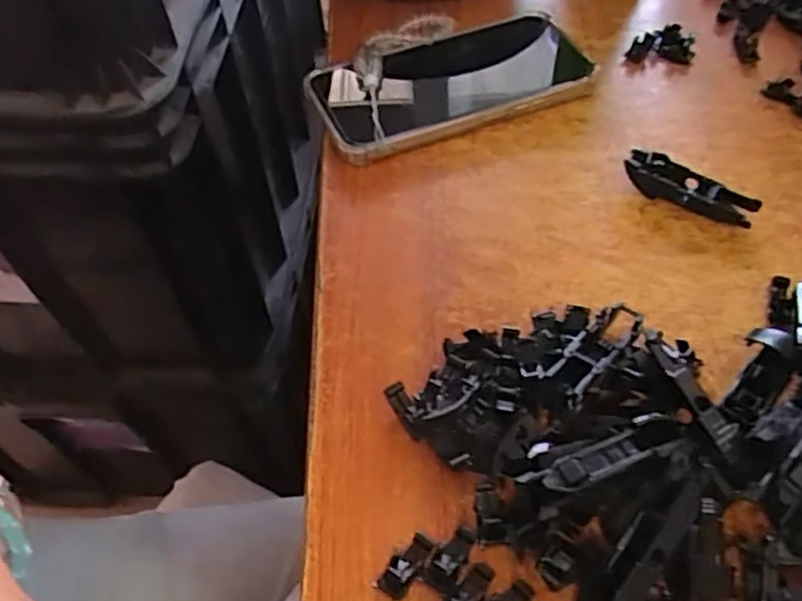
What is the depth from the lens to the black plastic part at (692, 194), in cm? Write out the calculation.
Edge pixels: (623, 160), (751, 222)
True span parallel to the image plane ≈ 7.5 cm
Span in the image = √((751 - 623)² + (222 - 160)²) = 142 px
Focal length ≈ 700 px
Depth = focal length · true span / span in the image = 700 · 7.5 / 142 = 37.0 cm
